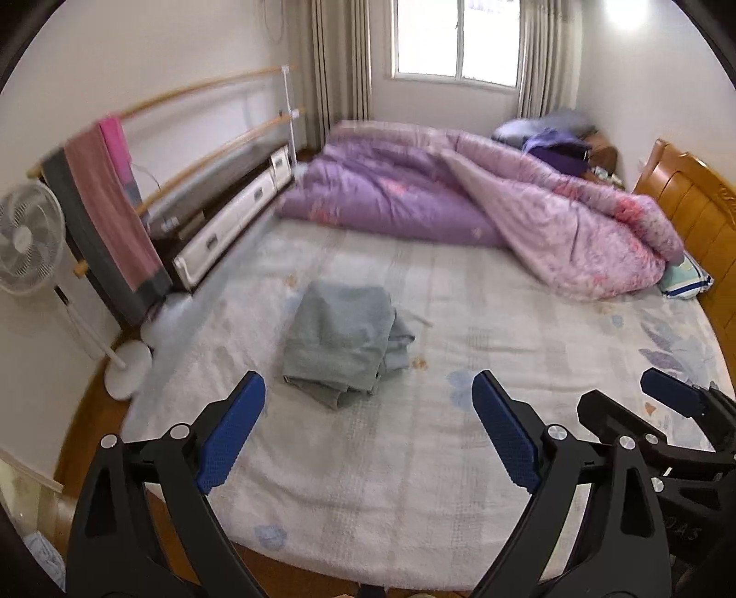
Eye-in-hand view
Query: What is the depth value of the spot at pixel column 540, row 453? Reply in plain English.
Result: 6.3cm or so.
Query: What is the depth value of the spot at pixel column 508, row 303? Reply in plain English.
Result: 69.3cm or so.
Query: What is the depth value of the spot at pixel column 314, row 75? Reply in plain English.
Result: 243.3cm or so.
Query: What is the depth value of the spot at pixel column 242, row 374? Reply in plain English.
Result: 54.6cm or so.
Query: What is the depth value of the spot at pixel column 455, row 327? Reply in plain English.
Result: 64.5cm or so.
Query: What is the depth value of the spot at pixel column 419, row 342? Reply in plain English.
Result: 61.9cm or so.
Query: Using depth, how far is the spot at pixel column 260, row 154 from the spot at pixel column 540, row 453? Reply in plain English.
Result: I'd say 244.4cm.
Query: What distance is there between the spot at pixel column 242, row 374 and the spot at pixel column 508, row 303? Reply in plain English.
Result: Close to 67.7cm.
